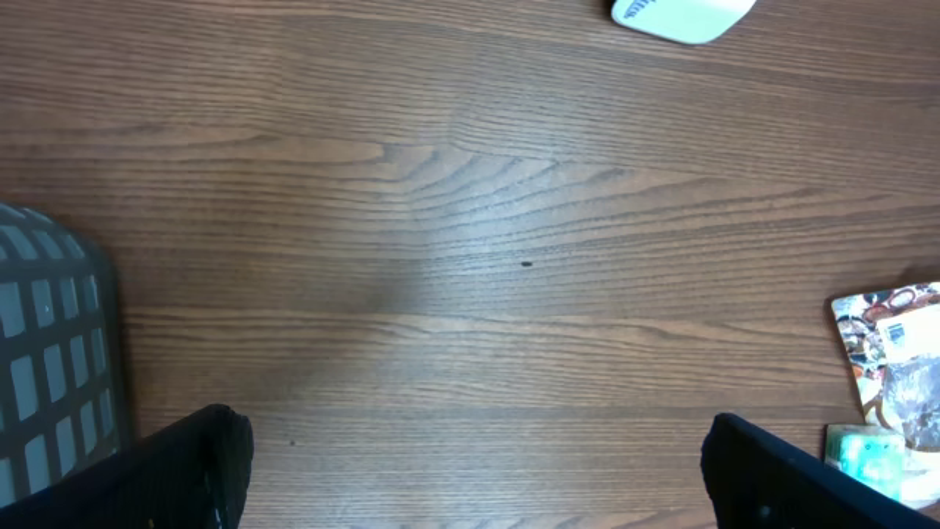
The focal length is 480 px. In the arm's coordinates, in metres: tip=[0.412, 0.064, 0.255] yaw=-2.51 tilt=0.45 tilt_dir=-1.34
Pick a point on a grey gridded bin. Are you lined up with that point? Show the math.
Grey gridded bin: pixel (63, 410)
Where the gripper would land: (405, 297)
Gap right in the picture ≈ -0.171 m
Gap up in the picture ≈ -0.044 m
Picture right, in the arm's axes = (cos(yaw), sin(yaw)) = (cos(-2.51), sin(-2.51)) = (-0.807, -0.590)
Picture up, in the arm's axes = (-sin(yaw), cos(yaw)) = (0.590, -0.807)
Move = gap right × picture right + gap up × picture up = -0.171 × (-0.807, -0.590) + (-0.044) × (0.590, -0.807) = (0.112, 0.136) m
Target = tip + move = (0.412, 0.064) + (0.112, 0.136) = (0.524, 0.200) m
Distance to move = √(0.112² + 0.136²) = 0.176 m
Lined up (within 0.02 m)? 0.176 ≥ 0.02, so no
